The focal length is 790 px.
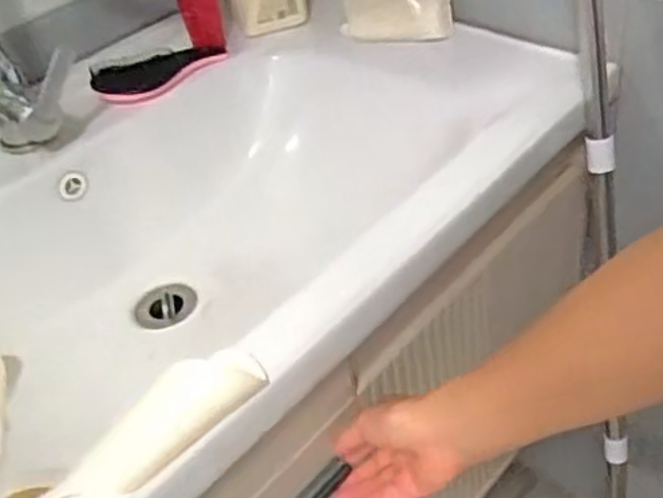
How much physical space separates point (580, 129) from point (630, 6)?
11.4 cm

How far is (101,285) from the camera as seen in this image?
76.4 centimetres

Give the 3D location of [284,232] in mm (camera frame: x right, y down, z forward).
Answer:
(-44, -16, 792)

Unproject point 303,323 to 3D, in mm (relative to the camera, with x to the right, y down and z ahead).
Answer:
(-18, 51, 542)

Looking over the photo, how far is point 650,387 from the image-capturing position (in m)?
0.396

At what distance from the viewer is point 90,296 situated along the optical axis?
2.493 feet

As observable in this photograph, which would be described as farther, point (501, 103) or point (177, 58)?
point (177, 58)

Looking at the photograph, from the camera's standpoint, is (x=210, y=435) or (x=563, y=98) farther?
(x=563, y=98)

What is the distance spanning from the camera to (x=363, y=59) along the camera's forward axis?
32.71 inches

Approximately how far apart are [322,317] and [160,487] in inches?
5.93

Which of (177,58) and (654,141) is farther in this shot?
(177,58)

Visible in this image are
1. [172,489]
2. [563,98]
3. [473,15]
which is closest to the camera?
[172,489]

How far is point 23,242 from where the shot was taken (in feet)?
2.404

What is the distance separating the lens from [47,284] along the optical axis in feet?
2.437

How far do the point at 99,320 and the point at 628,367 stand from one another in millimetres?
520

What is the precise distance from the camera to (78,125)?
2.568 ft

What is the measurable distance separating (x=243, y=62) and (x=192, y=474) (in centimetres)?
48.7

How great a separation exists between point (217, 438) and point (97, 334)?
0.314 meters

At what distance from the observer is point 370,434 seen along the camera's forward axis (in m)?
0.549

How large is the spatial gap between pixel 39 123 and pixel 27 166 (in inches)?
2.81

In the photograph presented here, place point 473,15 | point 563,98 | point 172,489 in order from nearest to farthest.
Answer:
point 172,489 → point 563,98 → point 473,15

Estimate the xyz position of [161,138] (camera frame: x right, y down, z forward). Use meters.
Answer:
(-0.161, -0.106, 0.784)

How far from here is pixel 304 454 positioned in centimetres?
58.8
